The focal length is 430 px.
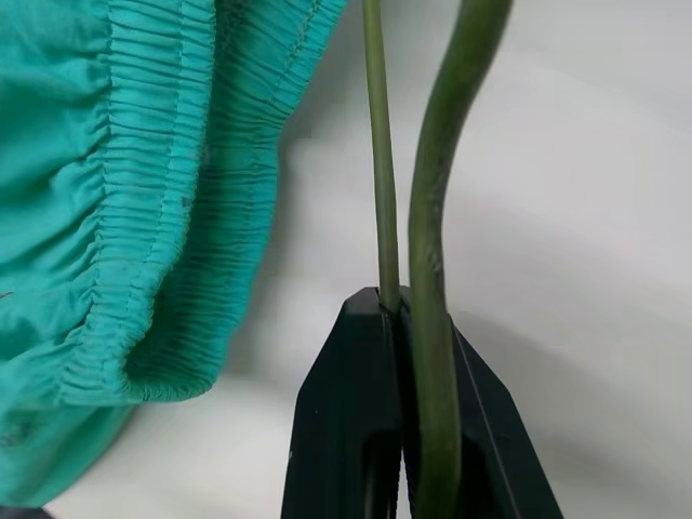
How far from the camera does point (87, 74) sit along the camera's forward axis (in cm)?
9.3

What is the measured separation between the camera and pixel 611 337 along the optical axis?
13.1 cm

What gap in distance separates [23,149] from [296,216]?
0.236 ft

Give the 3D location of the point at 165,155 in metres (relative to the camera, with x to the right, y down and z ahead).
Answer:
(-0.041, -0.025, 0.101)

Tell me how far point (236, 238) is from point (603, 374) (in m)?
0.118

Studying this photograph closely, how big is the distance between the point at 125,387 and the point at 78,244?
0.034m

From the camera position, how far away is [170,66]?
9.5 cm

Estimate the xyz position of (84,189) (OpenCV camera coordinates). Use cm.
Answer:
(-6.0, -1.7, 9.9)

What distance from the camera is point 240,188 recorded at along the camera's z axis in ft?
0.397

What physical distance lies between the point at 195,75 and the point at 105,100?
21 millimetres

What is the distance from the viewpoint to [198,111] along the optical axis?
3.91 inches

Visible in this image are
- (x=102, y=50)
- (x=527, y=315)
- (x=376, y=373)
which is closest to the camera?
(x=376, y=373)

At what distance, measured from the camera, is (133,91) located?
0.313 feet

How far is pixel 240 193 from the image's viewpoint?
121mm

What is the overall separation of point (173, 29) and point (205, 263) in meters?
0.058

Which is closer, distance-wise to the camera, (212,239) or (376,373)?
(376,373)

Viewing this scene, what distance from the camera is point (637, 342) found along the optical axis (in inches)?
5.15

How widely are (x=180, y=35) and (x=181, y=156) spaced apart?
0.026m

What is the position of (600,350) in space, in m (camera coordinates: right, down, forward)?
(0.080, 0.028, 0.131)

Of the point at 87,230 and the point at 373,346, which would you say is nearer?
the point at 373,346

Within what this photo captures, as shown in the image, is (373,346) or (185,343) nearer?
(373,346)

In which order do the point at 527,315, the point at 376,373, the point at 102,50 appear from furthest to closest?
the point at 527,315
the point at 102,50
the point at 376,373

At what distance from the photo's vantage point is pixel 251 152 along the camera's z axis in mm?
119
